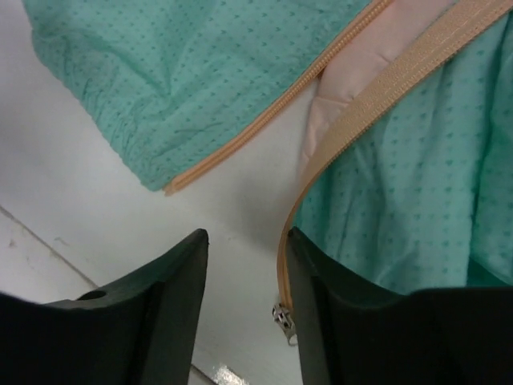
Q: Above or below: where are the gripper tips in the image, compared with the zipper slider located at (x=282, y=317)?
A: above
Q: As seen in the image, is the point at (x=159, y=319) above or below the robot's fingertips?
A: below
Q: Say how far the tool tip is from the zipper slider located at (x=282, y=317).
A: ~65 millimeters
